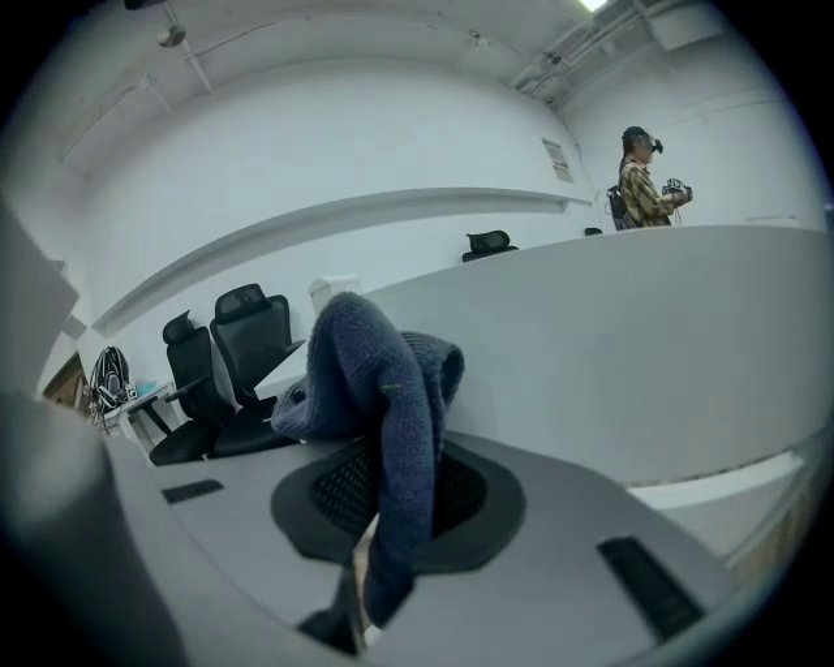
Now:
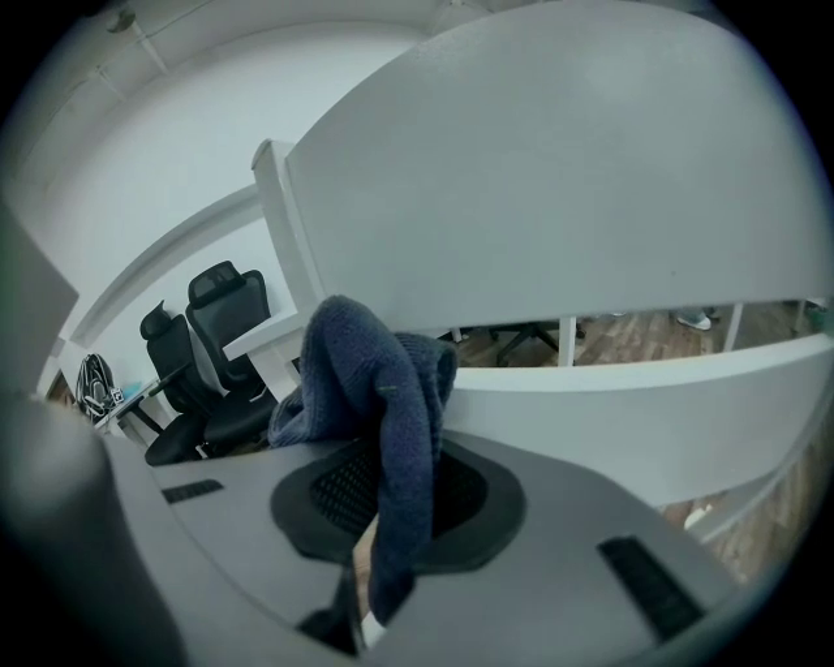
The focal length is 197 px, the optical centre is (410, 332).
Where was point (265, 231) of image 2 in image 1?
[298, 257]
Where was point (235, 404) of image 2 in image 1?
[248, 421]
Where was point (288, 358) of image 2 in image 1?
hidden
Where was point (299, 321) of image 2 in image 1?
hidden
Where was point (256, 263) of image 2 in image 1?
[283, 289]
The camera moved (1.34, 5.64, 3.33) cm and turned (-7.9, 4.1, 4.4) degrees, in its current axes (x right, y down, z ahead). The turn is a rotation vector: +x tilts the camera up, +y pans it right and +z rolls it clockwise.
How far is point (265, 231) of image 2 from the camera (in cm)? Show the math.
Match in image 1: (298, 257)
Lens distortion: too large to triangulate
Estimated depth ≈ 94.8 cm
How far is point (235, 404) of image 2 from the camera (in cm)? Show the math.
Match in image 1: (248, 421)
Lens distortion: too large to triangulate
Estimated depth ≈ 74.6 cm
